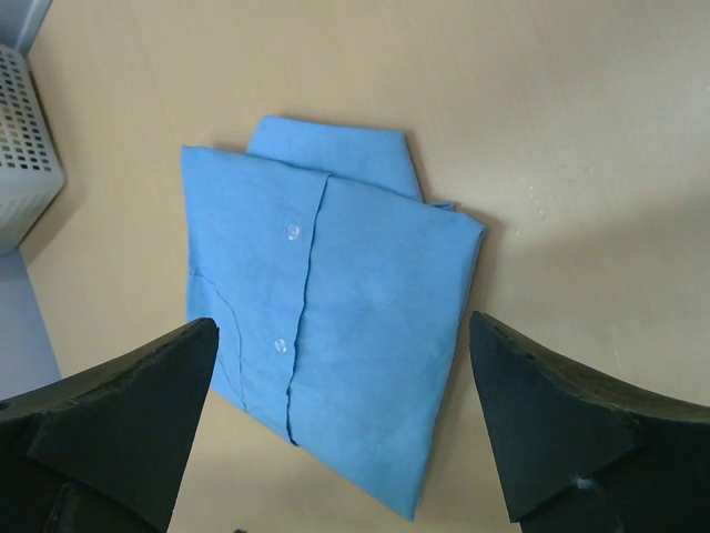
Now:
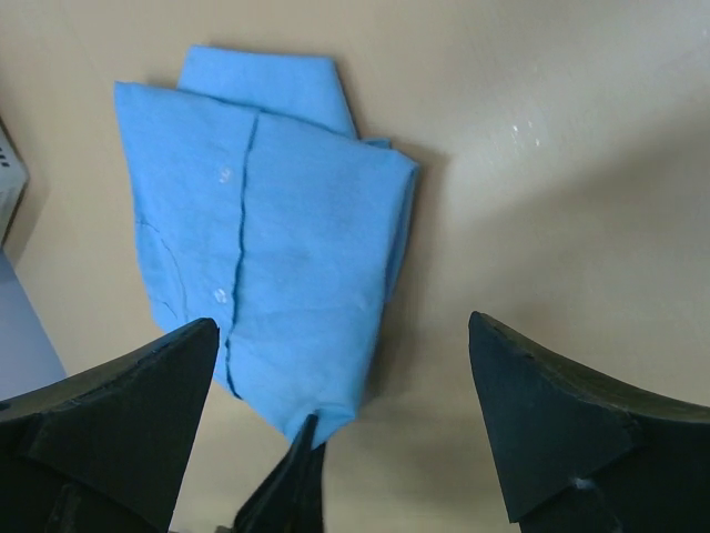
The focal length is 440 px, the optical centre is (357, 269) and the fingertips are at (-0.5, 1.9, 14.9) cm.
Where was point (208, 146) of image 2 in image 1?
[277, 205]
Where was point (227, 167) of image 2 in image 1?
[297, 225]
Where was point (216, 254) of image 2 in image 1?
[278, 306]
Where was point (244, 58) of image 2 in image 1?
[317, 128]
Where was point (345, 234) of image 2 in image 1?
[414, 288]
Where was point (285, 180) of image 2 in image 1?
[354, 238]
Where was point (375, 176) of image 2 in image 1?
[444, 235]
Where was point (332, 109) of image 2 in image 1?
[400, 175]
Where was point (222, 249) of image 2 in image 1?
[285, 301]
